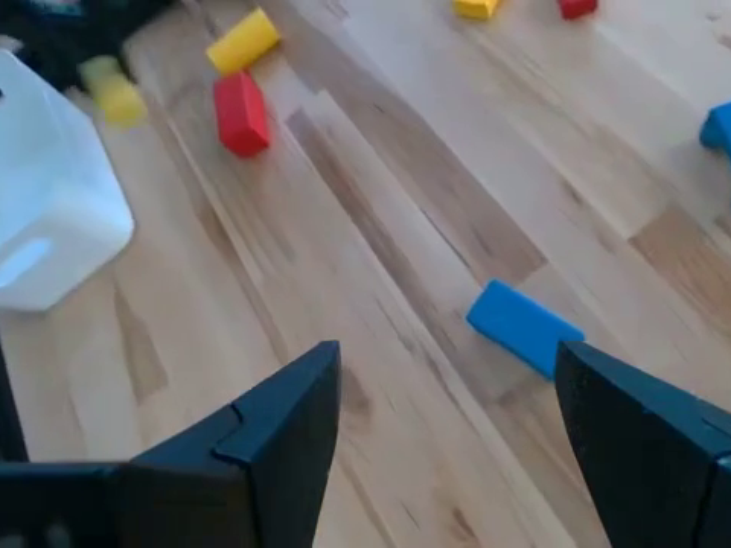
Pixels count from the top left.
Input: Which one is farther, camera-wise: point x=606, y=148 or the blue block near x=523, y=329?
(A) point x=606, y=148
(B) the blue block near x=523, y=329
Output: A
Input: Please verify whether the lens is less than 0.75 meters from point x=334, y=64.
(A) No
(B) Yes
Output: B
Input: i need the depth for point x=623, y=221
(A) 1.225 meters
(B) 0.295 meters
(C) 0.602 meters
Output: B
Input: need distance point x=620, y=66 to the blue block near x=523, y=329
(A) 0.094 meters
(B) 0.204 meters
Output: B
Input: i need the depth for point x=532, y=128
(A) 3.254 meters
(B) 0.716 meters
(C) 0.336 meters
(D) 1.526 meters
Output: C
